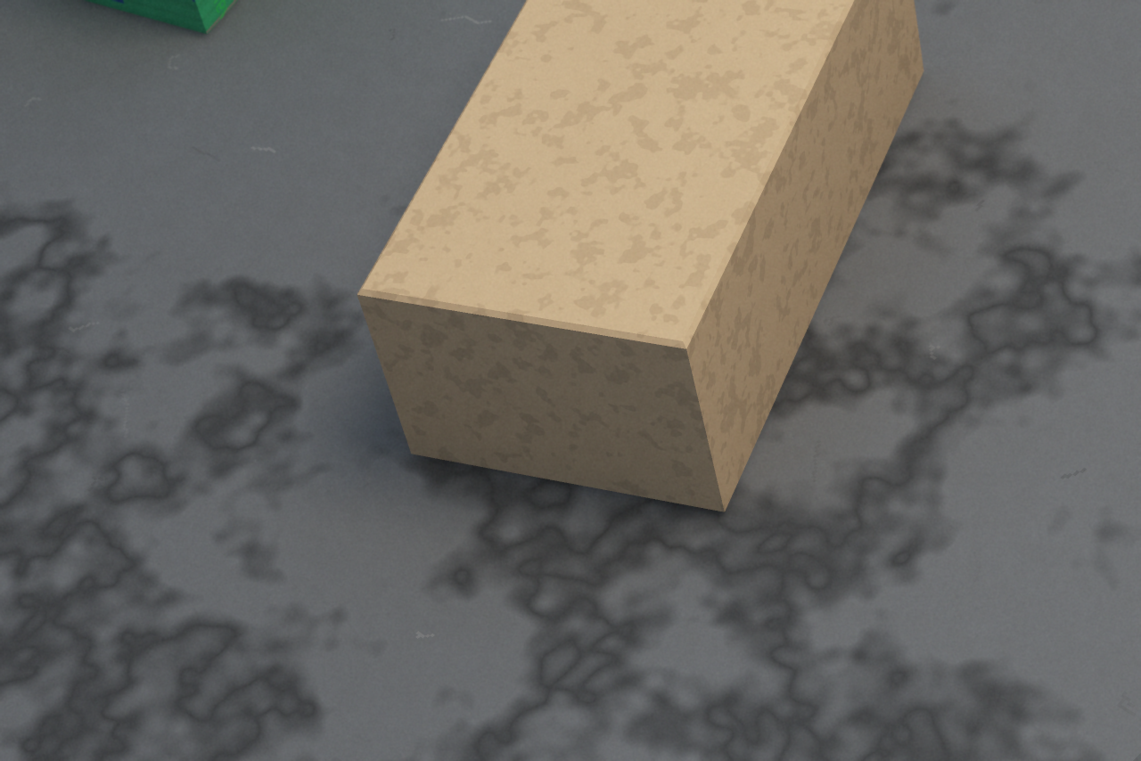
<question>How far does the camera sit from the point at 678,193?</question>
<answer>50.6 centimetres</answer>
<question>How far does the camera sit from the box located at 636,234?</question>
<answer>50.2 centimetres</answer>
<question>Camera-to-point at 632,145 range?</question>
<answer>51.6 centimetres</answer>
